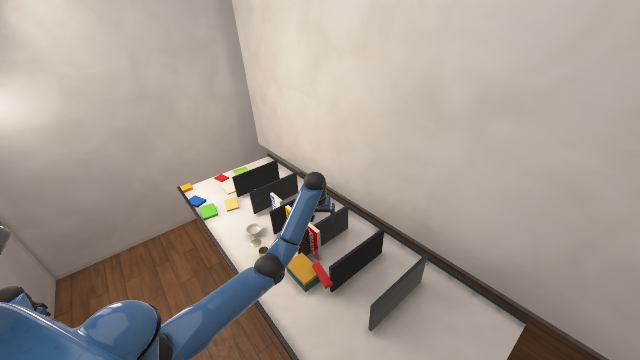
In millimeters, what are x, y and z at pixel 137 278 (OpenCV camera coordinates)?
(-1726, 932, 2474)

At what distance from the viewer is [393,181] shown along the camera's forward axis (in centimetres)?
163.3

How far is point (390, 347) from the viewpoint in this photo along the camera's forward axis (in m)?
1.08

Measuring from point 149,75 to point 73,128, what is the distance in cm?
74.1

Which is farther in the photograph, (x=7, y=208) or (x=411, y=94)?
(x=7, y=208)

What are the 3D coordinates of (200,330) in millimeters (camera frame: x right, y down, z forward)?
(-271, 341, 593)

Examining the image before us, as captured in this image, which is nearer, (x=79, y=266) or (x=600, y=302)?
(x=600, y=302)

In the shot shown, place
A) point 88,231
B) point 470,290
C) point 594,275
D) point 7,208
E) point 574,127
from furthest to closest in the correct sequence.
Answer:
point 88,231, point 7,208, point 470,290, point 594,275, point 574,127

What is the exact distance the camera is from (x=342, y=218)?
1579 mm

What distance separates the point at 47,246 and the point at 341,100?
9.488 feet

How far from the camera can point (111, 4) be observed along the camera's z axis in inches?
79.32

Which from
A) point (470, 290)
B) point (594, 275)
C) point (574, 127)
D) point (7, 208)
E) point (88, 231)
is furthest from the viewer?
point (88, 231)

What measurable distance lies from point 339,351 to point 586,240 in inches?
41.06

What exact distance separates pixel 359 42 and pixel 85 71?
216.6 centimetres

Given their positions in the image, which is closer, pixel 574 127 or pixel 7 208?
pixel 574 127

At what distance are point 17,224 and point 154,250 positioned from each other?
103.5 cm

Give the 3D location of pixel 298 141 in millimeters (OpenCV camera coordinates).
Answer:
(-193, -345, 2344)

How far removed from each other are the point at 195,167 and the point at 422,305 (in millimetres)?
2636

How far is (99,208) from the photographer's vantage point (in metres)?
2.49

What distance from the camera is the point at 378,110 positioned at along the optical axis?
1514 mm

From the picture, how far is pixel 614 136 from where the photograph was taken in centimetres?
82.7

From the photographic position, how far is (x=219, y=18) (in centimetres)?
251.3

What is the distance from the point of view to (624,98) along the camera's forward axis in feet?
2.56
